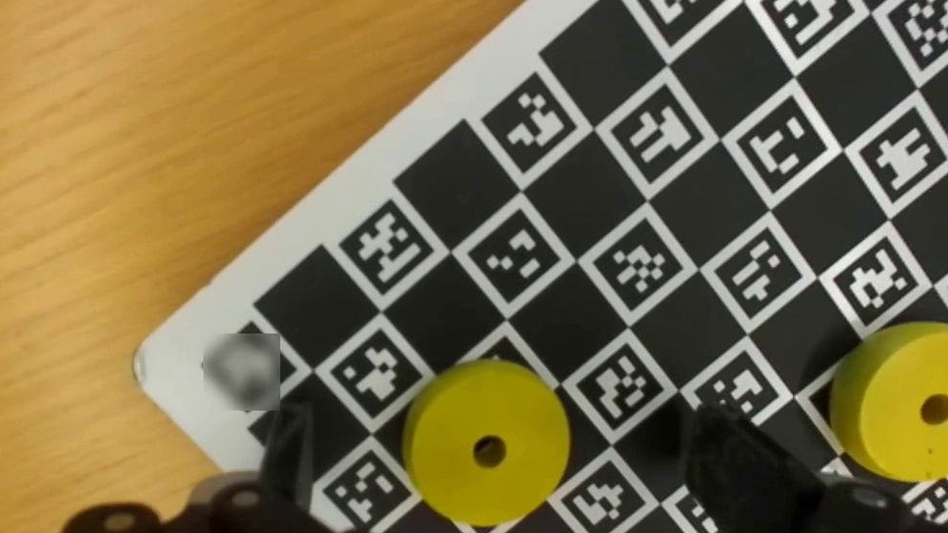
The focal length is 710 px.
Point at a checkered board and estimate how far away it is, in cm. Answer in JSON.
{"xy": [665, 199], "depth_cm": 15.5}
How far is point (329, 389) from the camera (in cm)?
15.8
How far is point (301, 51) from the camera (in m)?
0.158
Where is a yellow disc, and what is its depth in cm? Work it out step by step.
Location: (486, 438)
Edges: (427, 501), (544, 384)
Apparent size = √((544 − 427)² + (501 − 384)²) = 165 px
Actual size ≈ 3.6 cm
Depth = focal length × actual size / apparent size = 710 × 3.6 / 165 = 15.5 cm
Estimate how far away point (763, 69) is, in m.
0.151
